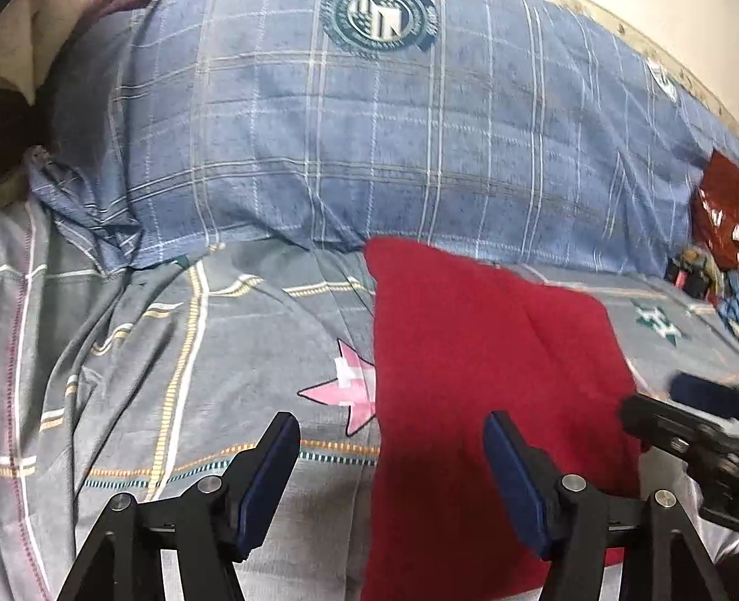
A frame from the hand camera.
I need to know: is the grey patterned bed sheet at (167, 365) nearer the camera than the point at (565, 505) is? no
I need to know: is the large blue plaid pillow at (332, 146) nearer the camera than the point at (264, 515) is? no
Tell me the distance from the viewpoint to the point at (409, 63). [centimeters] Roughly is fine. approx. 34 centimeters
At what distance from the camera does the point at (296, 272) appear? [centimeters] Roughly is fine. approx. 39 centimeters
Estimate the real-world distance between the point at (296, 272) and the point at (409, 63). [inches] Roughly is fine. approx. 12 inches
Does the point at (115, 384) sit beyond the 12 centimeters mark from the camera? yes
